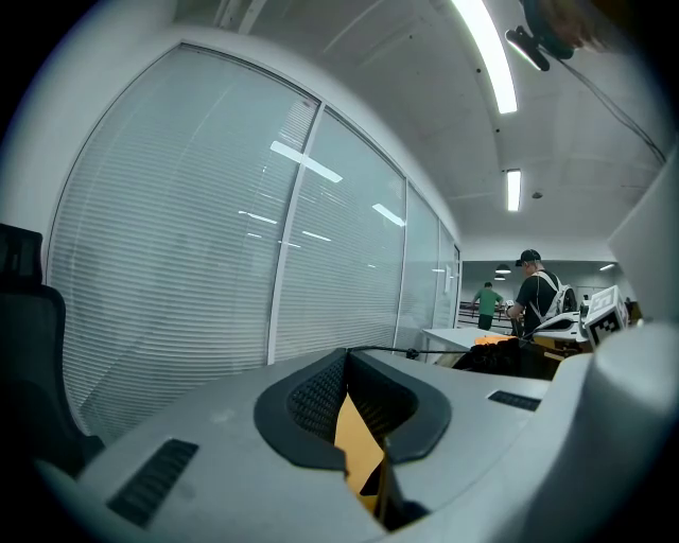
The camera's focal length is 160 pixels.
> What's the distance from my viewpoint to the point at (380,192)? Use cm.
approx. 120 centimeters
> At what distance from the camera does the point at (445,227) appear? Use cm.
approx. 251 centimeters
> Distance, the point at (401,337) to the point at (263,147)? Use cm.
approx. 179 centimeters
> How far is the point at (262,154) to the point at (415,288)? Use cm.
approx. 172 centimeters
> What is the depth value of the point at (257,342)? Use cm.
approx. 64 centimeters
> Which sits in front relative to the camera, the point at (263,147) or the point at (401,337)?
the point at (263,147)
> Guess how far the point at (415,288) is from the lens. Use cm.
approx. 163 centimeters
